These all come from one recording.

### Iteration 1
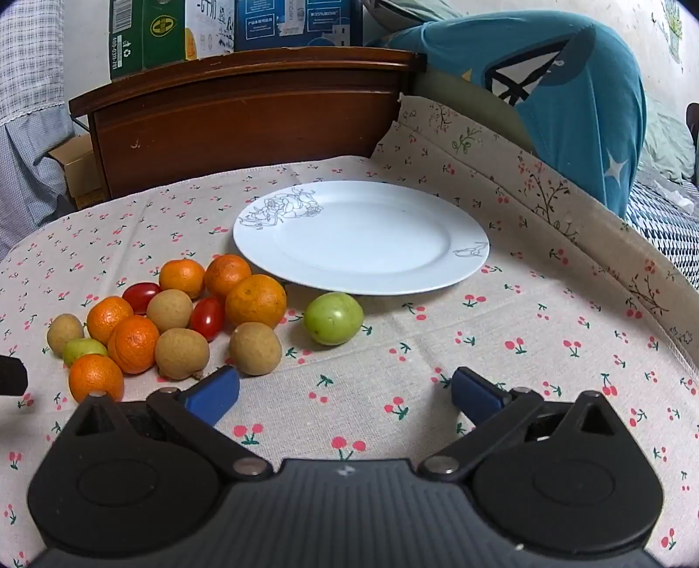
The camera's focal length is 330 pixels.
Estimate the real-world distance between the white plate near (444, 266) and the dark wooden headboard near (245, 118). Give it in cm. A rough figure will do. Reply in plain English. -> Estimated: 33cm.
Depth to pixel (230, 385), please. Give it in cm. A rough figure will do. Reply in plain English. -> About 12cm from the camera.
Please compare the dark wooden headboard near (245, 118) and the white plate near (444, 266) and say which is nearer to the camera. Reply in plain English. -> That would be the white plate.
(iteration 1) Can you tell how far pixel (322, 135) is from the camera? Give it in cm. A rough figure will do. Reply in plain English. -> Approximately 41cm.
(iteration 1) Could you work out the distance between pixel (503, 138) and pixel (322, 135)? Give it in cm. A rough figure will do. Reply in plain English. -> Just about 25cm.

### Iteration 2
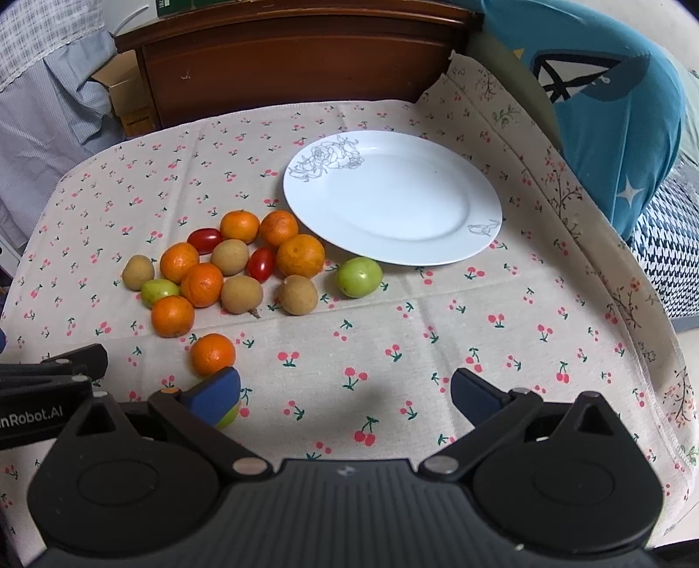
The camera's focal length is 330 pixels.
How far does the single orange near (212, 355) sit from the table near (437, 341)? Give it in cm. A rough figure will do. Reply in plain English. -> I get 15cm.
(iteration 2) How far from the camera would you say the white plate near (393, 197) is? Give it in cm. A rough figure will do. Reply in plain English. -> 29cm.

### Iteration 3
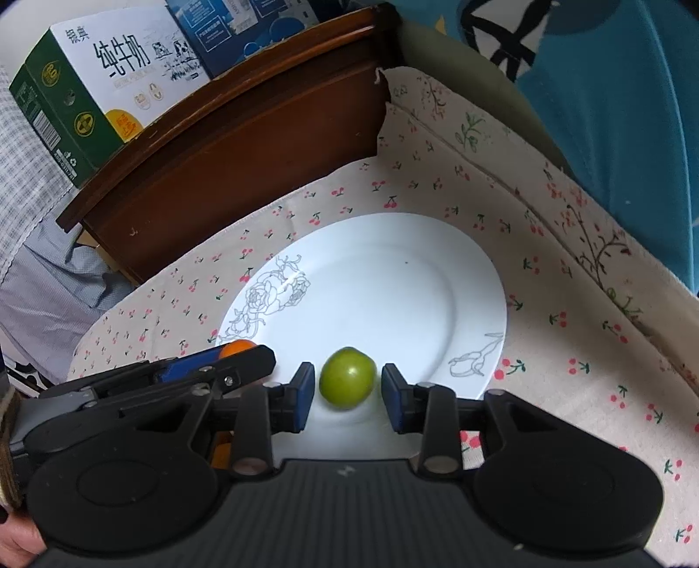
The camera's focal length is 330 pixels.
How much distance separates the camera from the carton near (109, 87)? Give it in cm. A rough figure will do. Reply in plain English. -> That's 24cm.
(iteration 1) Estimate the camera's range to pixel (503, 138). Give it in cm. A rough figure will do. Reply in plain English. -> I'd say 25cm.
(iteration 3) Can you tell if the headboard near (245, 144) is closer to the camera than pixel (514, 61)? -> No
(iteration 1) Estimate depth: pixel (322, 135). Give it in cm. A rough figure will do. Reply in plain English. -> About 41cm.
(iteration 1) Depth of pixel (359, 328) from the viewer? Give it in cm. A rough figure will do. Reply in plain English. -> Around 18cm.
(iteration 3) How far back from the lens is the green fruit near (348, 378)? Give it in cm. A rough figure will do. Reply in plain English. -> It's 15cm away.
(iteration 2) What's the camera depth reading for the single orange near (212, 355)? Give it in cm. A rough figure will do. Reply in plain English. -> 18cm or so.
